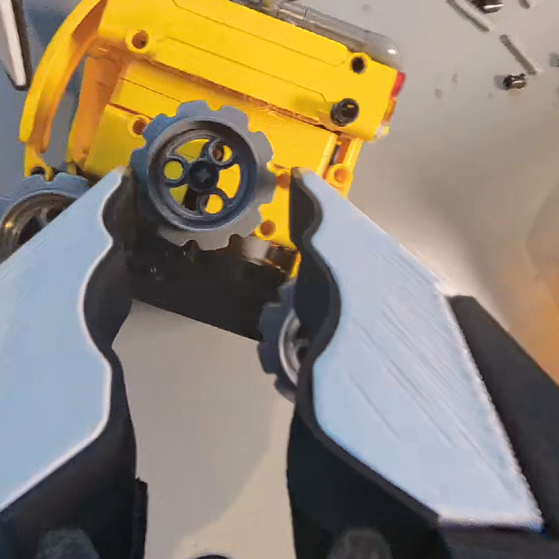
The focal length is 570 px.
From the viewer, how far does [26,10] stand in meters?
0.236

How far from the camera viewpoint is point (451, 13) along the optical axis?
11.23 inches

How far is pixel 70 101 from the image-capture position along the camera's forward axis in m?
0.238

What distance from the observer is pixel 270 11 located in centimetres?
16.7

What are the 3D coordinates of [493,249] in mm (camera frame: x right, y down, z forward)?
(102, -17, 293)

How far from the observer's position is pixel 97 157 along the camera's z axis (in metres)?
0.167

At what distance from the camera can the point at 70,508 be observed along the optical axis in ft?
0.224

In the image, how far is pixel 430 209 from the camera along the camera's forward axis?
0.285 meters

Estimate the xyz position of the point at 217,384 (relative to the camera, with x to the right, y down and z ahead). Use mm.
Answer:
(-30, 45, 262)

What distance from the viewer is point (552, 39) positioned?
298 mm

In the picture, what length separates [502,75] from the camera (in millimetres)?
292

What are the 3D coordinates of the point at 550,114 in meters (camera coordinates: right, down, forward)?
(0.133, -0.085, 0.299)
